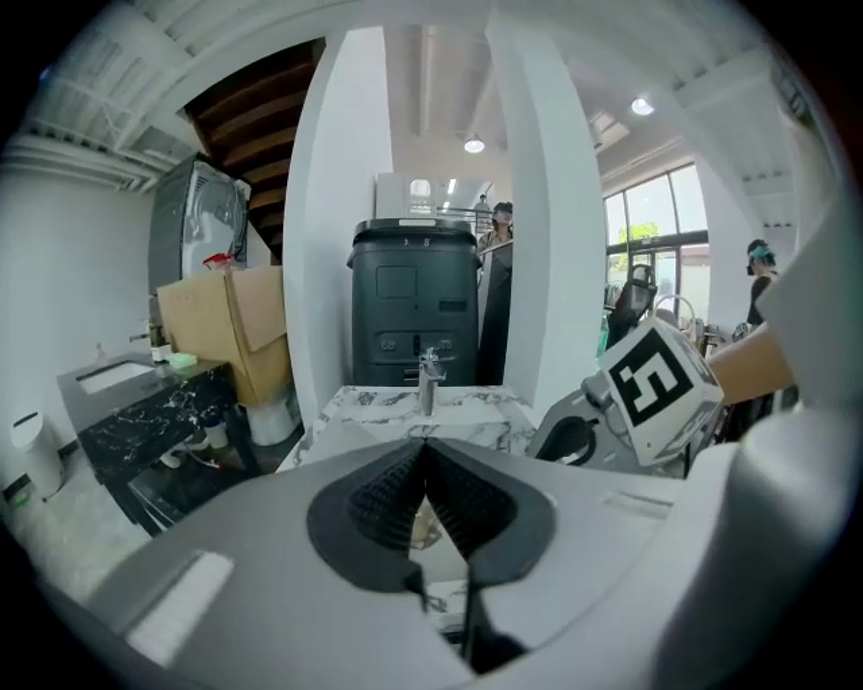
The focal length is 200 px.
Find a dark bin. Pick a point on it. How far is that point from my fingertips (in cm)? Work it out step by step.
Where the fingertips would meet: pixel (441, 434), depth ≈ 11.0 cm
Dark bin: pixel (413, 303), depth ≈ 79.1 cm
Forward = object depth - fingertip depth = 79.1 - 11.0 = 68.1 cm
Right of the fingertips ≈ -6.3 cm
Down from the fingertips ≈ -20.2 cm
Distance = sqrt(forward^2 + right^2 + down^2) = sqrt(68.1^2 + (-6.3)^2 + (-20.2)^2) = 71.3 cm
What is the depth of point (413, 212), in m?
1.708
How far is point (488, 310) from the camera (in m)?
1.141
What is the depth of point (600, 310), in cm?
51.2
